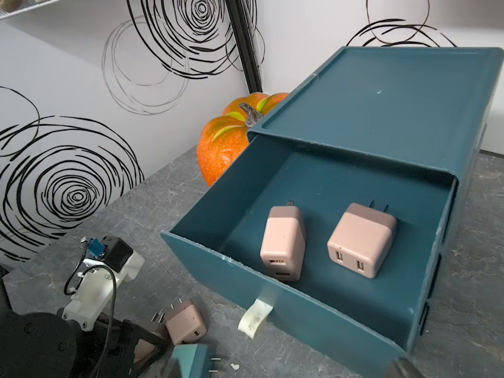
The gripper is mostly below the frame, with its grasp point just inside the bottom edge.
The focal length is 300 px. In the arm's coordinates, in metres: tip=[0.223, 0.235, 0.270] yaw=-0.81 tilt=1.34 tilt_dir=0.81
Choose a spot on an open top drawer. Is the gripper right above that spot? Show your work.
Open top drawer: pixel (326, 321)
Spot straight below the gripper: below the picture
Error right in the picture ~ 0.012 m
Error up in the picture ~ 0.048 m
Picture right, in the arm's axes = (cos(yaw), sin(yaw)) = (cos(-0.81), sin(-0.81)) = (0.689, -0.724)
Picture up, in the arm's axes = (-sin(yaw), cos(yaw)) = (0.724, 0.689)
Move = error right * picture right + error up * picture up = 0.012 * (0.689, -0.724) + 0.048 * (0.724, 0.689) = (0.043, 0.024) m
New position = tip + move = (0.223, 0.235) + (0.043, 0.024) = (0.266, 0.259) m
Length of the move = sqrt(0.043**2 + 0.024**2) = 0.049 m
Lined up (within 0.02 m)? 0.049 >= 0.02, so no
